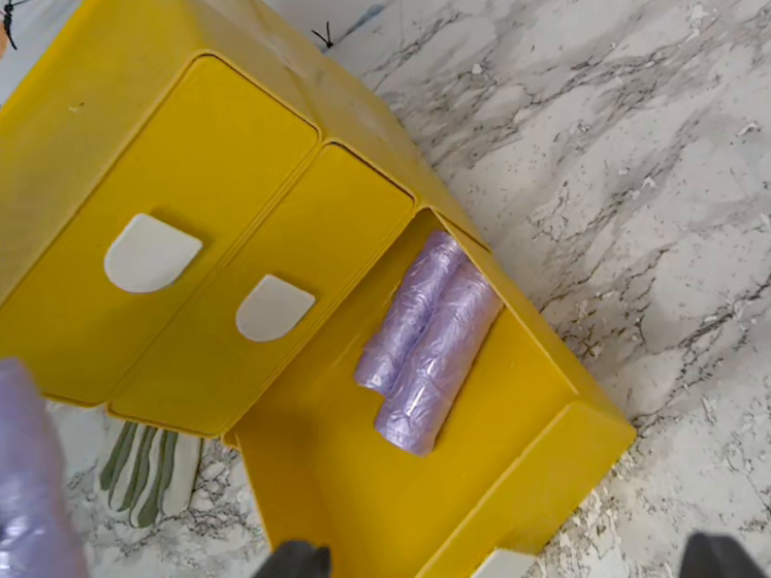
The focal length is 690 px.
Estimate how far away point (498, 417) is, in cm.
39.3
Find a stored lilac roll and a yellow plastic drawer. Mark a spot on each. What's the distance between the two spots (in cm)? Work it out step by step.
Stored lilac roll: at (428, 384), depth ≈ 39.5 cm
Yellow plastic drawer: at (201, 376), depth ≈ 38.4 cm
Gap in the image plane ≈ 12.5 cm
Depth gap = 39.5 - 38.4 = 1.1 cm
Straight-line distance = sqrt(gap in the image plane^2 + depth gap^2) = sqrt(12.5^2 + 1.1^2) = 12.5 cm
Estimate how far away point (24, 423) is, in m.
0.22
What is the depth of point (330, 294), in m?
0.40
